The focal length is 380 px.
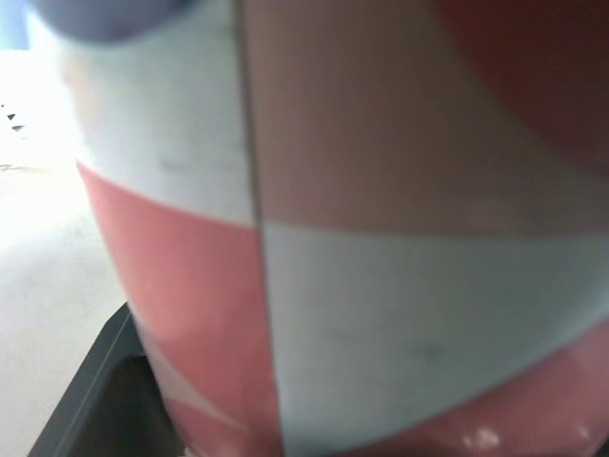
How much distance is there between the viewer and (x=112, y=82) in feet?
0.206

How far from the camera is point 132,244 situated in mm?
66

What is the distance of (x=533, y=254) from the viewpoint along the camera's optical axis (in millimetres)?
50

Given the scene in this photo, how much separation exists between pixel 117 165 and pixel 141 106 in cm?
1.3

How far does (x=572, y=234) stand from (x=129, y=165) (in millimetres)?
68

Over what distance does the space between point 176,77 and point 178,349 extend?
0.043m

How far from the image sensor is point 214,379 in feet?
0.197

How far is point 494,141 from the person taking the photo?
1.84 inches

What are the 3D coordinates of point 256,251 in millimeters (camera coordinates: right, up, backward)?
(-7, -3, -53)

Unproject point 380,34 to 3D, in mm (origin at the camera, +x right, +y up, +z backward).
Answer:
(9, 23, -44)

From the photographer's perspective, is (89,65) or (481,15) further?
(89,65)

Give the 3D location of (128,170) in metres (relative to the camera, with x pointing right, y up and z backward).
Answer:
(-0.030, 0.010, -0.064)

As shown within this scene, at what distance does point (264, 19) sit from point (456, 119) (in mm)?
27

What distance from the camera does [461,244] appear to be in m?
0.050

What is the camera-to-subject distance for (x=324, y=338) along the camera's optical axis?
0.053m

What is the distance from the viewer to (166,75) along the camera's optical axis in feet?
0.177

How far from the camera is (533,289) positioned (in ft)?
0.170

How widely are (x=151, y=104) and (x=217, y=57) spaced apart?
1.5cm

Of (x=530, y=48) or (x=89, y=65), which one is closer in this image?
(x=530, y=48)

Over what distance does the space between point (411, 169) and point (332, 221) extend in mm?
12
